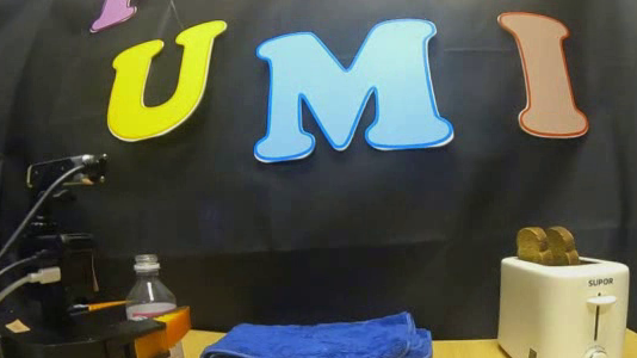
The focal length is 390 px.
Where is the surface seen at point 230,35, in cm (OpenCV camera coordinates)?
(-19.4, -36.6, 77.0)

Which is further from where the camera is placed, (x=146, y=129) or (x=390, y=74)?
(x=146, y=129)

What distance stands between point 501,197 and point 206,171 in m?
0.539

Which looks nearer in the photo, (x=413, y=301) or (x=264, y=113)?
(x=413, y=301)

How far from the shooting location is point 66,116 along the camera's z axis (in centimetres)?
80.1

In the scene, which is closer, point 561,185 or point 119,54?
point 561,185

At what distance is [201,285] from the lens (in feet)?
2.276

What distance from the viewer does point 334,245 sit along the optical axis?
63.9 centimetres

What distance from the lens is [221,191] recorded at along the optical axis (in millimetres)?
701

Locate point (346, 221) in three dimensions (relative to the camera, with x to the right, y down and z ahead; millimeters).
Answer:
(47, 81, 639)

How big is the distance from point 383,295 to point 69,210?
748 mm

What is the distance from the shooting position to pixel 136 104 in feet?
2.513

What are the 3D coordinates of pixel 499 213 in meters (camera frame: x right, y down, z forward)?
(0.303, 0.056, 0.586)

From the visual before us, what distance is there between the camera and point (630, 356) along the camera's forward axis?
0.351 metres

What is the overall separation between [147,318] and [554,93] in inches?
29.49

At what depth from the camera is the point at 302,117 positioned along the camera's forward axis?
0.688 meters

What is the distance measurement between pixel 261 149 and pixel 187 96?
0.219 metres

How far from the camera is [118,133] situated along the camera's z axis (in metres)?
0.760

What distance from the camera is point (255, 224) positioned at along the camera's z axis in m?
0.677

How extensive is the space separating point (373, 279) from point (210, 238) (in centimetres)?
31.9

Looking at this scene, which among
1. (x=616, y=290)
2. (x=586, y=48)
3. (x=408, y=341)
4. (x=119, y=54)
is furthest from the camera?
(x=119, y=54)

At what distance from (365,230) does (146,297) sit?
1.262 feet

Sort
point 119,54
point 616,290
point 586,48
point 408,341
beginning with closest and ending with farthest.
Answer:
point 616,290 → point 408,341 → point 586,48 → point 119,54
